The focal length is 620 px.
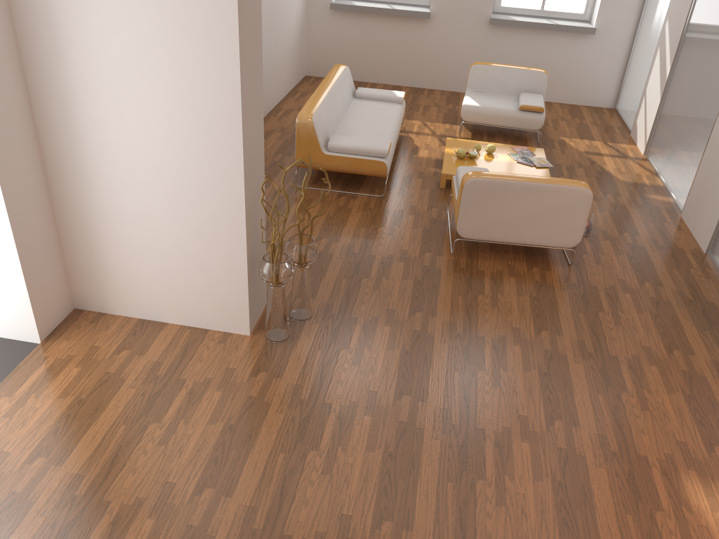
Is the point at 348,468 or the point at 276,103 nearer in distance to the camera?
the point at 348,468

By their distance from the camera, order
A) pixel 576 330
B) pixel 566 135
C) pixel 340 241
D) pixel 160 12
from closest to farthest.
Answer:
pixel 160 12
pixel 576 330
pixel 340 241
pixel 566 135

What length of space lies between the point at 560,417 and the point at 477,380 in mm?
479

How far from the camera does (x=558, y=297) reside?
14.1 ft

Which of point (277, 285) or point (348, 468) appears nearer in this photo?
point (348, 468)

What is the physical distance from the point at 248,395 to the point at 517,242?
2326 mm

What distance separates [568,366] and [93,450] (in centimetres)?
260

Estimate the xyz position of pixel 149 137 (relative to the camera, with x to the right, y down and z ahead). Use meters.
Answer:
(-1.06, -0.67, 3.16)

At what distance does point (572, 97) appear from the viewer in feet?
27.6

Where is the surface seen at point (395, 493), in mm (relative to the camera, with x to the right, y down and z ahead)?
(163, 1012, 2809)

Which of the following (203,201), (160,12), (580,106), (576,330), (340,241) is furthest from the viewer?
(580,106)

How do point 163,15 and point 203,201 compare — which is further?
point 203,201

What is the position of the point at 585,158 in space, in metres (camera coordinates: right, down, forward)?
(2.42, -1.18, 6.67)

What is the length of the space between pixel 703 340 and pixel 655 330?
0.96 ft

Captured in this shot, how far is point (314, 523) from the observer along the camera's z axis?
2650mm

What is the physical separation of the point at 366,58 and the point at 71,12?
6.14 meters

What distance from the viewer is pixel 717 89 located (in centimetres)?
522

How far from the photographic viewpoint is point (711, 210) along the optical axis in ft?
16.3

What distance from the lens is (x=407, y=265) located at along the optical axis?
453 cm

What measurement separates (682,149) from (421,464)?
443 centimetres

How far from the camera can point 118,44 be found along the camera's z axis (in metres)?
2.94

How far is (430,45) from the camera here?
839cm

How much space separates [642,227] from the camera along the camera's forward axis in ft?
17.5
